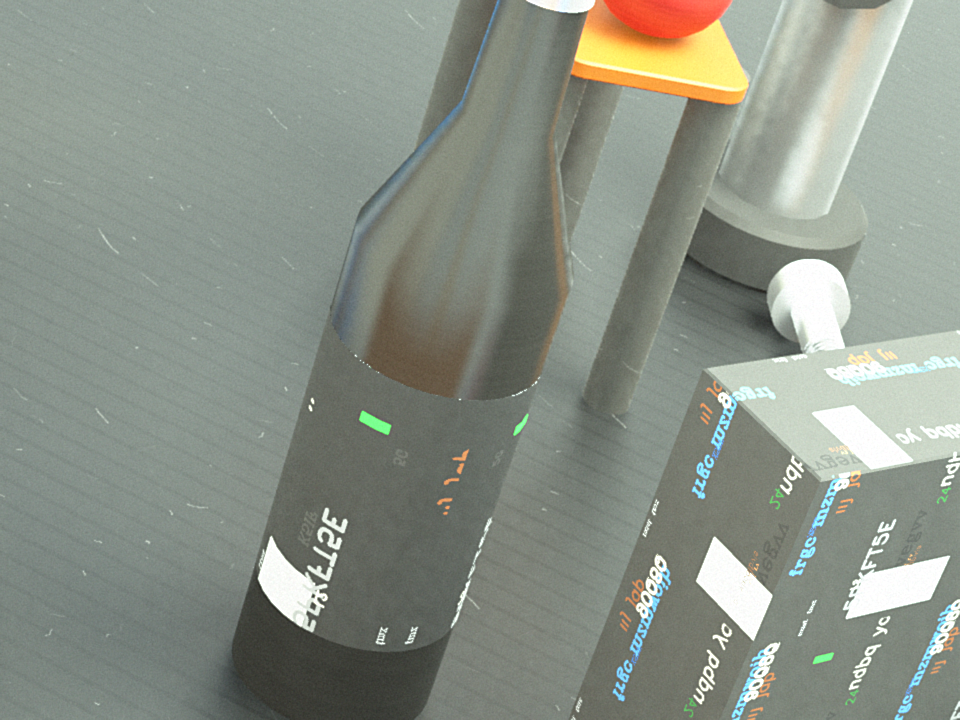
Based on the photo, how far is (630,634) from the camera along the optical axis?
92.2 cm

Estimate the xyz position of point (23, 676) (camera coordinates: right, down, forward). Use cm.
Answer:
(-16.1, 11.1, 95.6)

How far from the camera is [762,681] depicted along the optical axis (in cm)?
89.0

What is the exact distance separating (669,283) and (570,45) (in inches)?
12.86

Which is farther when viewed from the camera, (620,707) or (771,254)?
(771,254)

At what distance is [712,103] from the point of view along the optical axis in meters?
1.13

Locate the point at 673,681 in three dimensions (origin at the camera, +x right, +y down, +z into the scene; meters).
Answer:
(0.065, 0.107, 0.906)

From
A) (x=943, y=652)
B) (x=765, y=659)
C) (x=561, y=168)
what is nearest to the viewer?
(x=765, y=659)

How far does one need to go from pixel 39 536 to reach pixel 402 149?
1.323 feet

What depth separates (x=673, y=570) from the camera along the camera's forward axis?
900 mm

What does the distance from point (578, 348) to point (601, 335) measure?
0.067 feet

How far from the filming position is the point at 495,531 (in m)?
1.11

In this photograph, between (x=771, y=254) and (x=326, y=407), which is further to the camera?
(x=771, y=254)

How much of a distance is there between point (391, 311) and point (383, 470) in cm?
6.0

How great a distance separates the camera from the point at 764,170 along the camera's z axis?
4.373 ft

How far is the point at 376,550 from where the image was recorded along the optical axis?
36.73 inches

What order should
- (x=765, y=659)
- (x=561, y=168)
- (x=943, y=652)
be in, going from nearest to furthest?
(x=765, y=659), (x=943, y=652), (x=561, y=168)

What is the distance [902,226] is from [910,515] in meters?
0.59

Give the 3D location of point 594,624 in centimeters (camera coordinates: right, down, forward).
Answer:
(4.5, 10.5, 107.5)

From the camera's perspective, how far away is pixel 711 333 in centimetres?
129.7

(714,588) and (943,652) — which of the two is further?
(943,652)

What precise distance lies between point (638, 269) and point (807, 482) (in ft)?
1.12

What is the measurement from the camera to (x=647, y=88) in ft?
3.64
